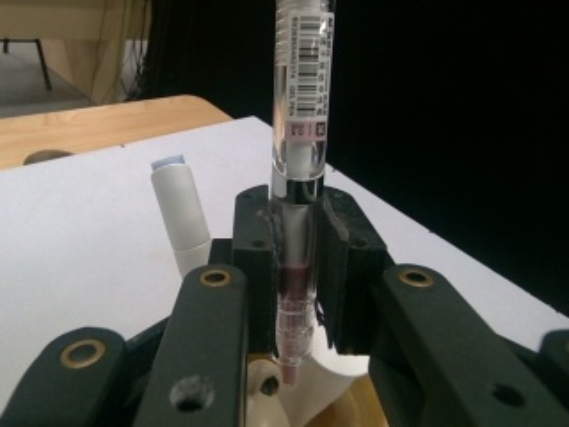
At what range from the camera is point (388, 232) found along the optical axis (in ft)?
1.259

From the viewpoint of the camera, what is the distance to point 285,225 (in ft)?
0.309

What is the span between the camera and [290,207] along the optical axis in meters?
0.093

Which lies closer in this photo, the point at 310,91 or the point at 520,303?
the point at 310,91

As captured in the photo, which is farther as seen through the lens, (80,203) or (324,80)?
(80,203)

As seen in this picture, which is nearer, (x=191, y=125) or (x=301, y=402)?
(x=301, y=402)

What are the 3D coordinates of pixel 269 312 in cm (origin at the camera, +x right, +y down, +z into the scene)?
(-0.3, 2.1, 8.1)

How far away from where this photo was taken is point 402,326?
2.60 inches

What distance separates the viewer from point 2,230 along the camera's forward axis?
0.218m

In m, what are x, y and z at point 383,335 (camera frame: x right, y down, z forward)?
(0.019, 0.024, 0.077)

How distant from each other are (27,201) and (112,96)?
1.555 metres

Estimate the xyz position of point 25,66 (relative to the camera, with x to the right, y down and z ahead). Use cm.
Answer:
(-124.5, -70.8, 174.3)

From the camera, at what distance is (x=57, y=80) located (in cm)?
173.6

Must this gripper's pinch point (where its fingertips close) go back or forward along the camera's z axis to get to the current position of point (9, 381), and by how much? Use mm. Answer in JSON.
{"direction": "forward", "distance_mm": 48}

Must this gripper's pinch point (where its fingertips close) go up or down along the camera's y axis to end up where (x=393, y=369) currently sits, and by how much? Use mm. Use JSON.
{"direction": "down", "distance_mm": 27}

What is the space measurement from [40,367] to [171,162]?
0.070 metres

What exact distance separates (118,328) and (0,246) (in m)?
0.087

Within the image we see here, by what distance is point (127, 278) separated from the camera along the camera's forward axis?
227mm

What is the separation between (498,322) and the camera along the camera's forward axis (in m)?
0.332

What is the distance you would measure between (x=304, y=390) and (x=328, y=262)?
40 millimetres

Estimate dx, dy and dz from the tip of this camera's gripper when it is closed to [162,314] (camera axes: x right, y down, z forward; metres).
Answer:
(-0.070, 0.056, 0.106)

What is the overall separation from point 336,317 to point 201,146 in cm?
32.4

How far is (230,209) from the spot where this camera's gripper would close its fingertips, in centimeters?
21.2

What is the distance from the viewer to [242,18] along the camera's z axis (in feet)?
3.682

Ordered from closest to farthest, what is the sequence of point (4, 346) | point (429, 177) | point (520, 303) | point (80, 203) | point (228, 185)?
point (4, 346) < point (80, 203) < point (228, 185) < point (520, 303) < point (429, 177)

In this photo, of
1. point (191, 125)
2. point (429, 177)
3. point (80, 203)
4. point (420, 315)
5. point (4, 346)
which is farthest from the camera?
point (429, 177)
